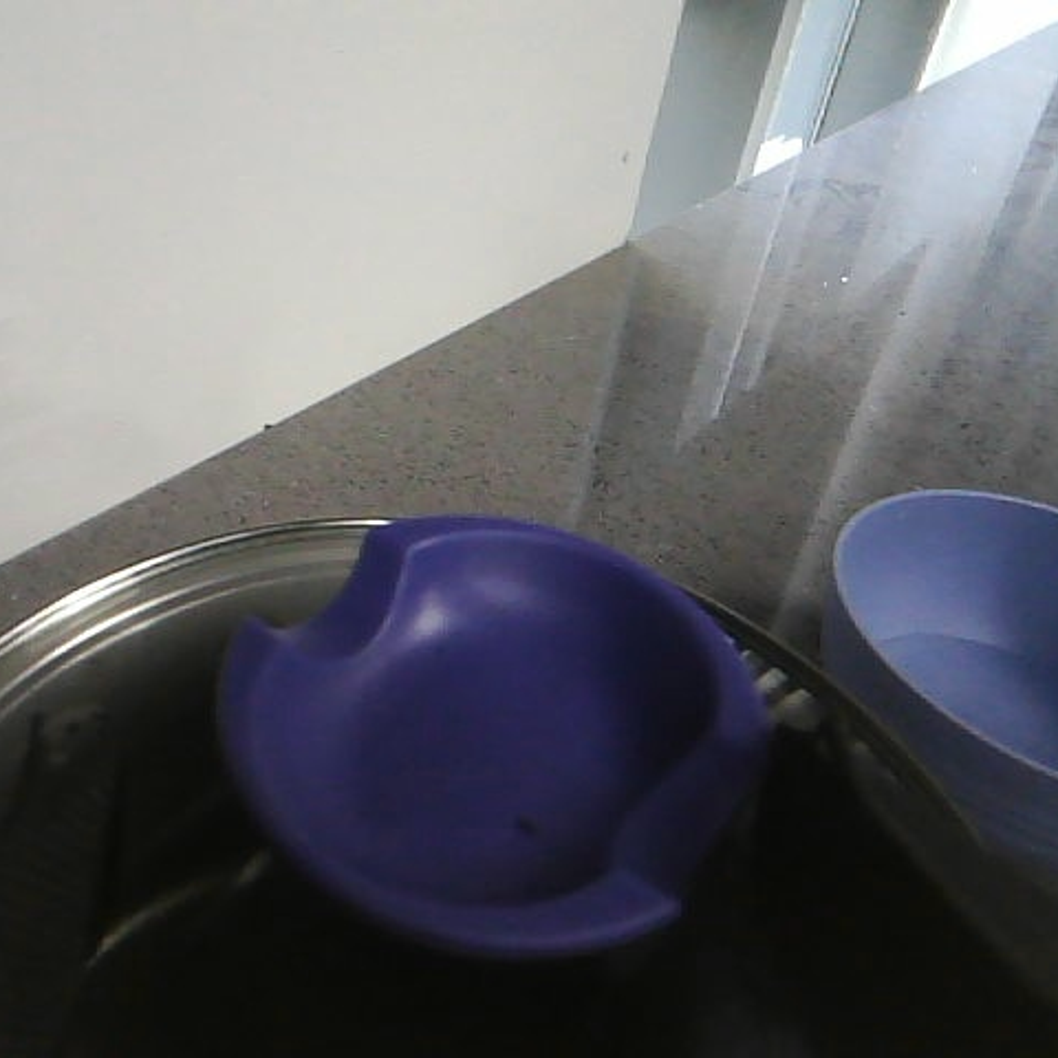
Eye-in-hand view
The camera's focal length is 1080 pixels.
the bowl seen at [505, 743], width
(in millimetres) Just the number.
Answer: 54
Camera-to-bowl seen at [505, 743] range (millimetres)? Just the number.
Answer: 128
